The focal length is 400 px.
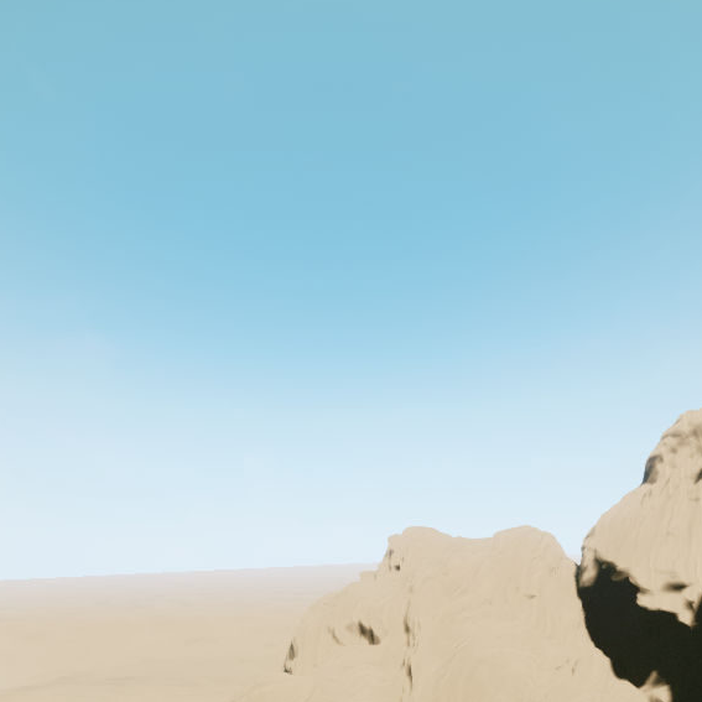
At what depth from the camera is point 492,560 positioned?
52.1 m

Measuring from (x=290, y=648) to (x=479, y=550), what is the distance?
1171 inches

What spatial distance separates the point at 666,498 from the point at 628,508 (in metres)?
4.54

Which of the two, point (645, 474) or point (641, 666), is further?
point (645, 474)

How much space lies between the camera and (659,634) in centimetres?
3968

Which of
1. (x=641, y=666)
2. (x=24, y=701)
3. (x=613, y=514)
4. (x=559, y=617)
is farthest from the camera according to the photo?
(x=24, y=701)

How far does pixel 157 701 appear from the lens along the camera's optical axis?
211ft

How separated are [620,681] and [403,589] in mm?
23918

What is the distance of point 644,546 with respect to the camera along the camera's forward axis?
42531 millimetres

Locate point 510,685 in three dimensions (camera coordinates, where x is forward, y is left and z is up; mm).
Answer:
(38432, -15193, -31750)

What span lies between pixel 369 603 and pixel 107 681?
54782mm

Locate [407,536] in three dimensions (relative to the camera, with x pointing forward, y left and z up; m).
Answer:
(66.54, -9.51, -30.85)

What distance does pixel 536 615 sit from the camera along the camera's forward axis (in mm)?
47287

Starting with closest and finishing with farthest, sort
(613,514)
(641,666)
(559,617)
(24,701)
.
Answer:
(641,666) < (559,617) < (613,514) < (24,701)

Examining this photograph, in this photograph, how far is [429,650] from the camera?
139 ft

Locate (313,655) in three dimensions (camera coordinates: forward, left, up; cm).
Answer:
(5252, 476, -3951)

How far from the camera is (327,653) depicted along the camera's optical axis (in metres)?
51.9

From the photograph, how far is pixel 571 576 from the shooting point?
4976 cm

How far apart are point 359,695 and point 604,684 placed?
25.6m

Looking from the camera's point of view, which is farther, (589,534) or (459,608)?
(589,534)

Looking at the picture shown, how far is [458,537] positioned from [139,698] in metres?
56.2

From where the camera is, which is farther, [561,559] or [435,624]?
[561,559]

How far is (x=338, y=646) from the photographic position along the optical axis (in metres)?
50.3
